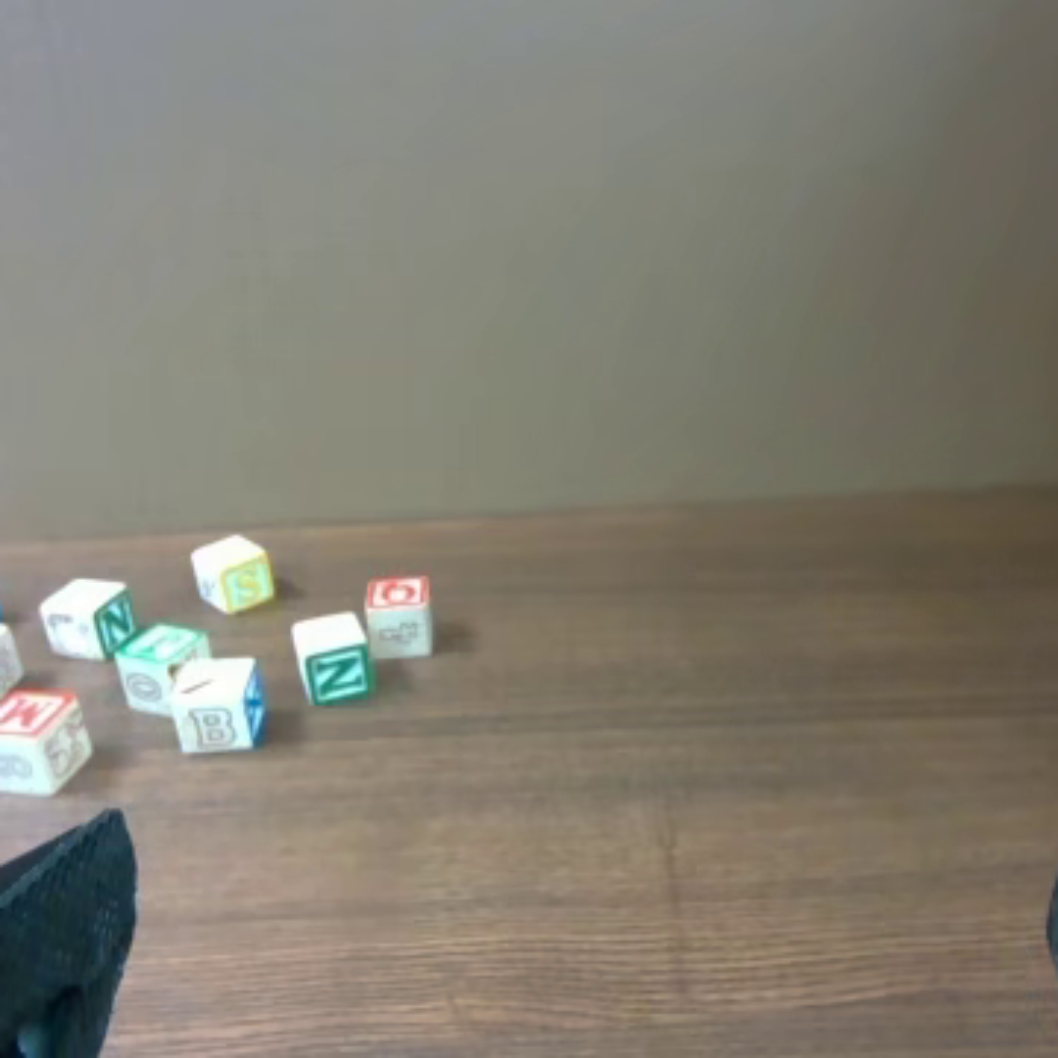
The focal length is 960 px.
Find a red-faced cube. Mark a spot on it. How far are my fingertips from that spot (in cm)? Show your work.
Where the fingertips would meet: pixel (590, 876), depth ≈ 9.5 cm
Red-faced cube: pixel (30, 745), depth ≈ 38.1 cm
Ahead = object depth − fingertip depth = 38.1 − 9.5 = 28.6 cm
Right of the fingertips ≈ -22.6 cm
Down from the fingertips ≈ 5.3 cm
Total distance = √(ahead² + right² + down²) = √(28.6² + (-22.6)² + 5.3²) = 36.8 cm
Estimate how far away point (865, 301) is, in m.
0.597
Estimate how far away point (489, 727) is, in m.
0.427
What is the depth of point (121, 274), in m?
0.550
